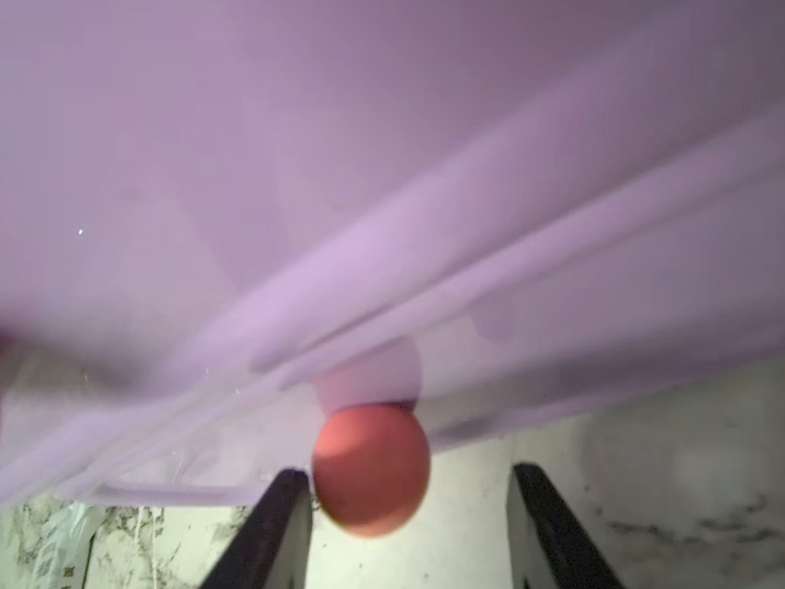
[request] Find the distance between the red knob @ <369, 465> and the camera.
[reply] 8.9 cm
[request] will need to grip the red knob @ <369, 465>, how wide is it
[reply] 2.2 cm
